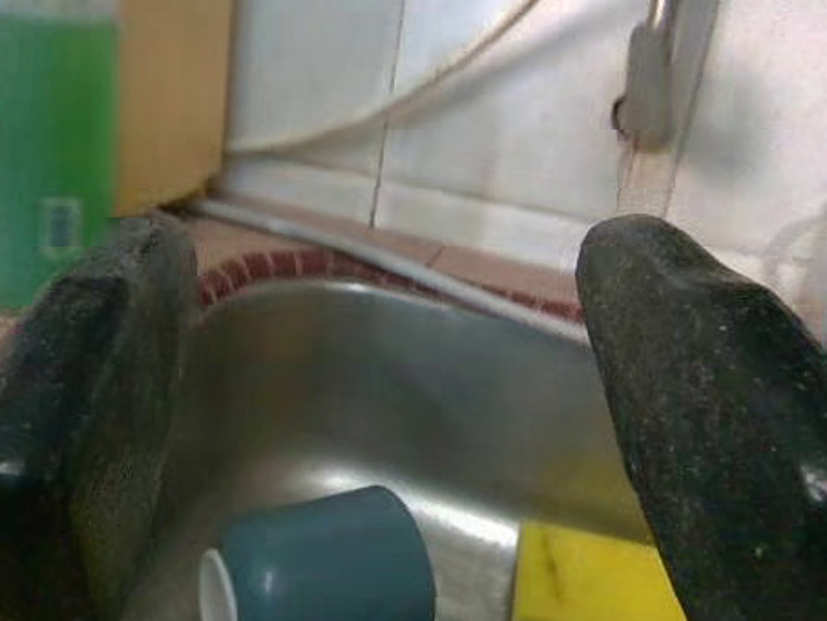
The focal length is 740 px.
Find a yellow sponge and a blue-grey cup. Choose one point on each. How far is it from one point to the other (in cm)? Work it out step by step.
Yellow sponge: pixel (597, 583), depth ≈ 38.3 cm
Blue-grey cup: pixel (322, 570), depth ≈ 32.3 cm
Offset in the image plane ≈ 14.9 cm
Depth offset = 38.3 - 32.3 = 6.0 cm
Total distance = √(offset in the image plane² + depth offset²) = √(14.9² + 6.0²) = 16.1 cm
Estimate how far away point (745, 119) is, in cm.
42.7
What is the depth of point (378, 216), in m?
0.522
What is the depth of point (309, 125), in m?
0.527
